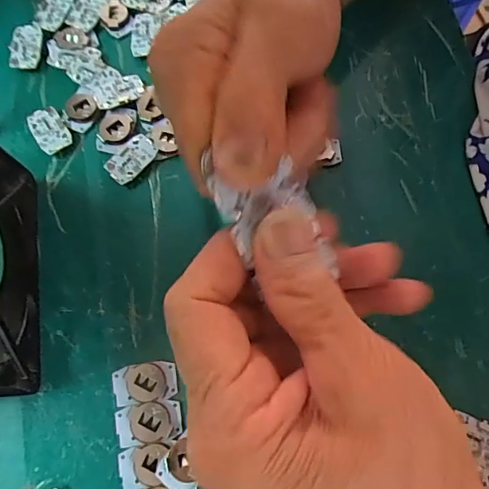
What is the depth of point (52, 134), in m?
0.254
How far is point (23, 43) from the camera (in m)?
0.270
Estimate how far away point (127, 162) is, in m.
0.247
